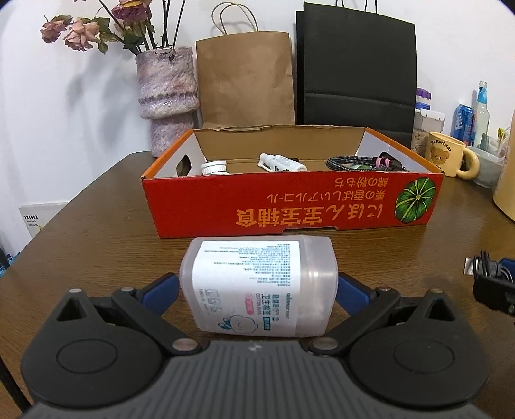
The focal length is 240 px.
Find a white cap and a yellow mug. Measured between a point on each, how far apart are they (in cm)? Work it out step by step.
White cap: at (211, 168), depth ≈ 35.8 cm
Yellow mug: at (444, 150), depth ≈ 38.0 cm
Offset in the image plane ≈ 47.0 cm
Depth offset = 38.0 − 35.8 = 2.2 cm
Total distance = √(offset in the image plane² + depth offset²) = √(47.0² + 2.2²) = 47.1 cm
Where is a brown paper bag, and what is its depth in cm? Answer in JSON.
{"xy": [245, 79], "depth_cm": 45.1}
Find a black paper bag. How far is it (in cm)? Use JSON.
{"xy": [356, 58], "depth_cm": 37.5}
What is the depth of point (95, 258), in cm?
22.0
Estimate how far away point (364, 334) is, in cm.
6.6
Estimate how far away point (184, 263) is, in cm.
12.5
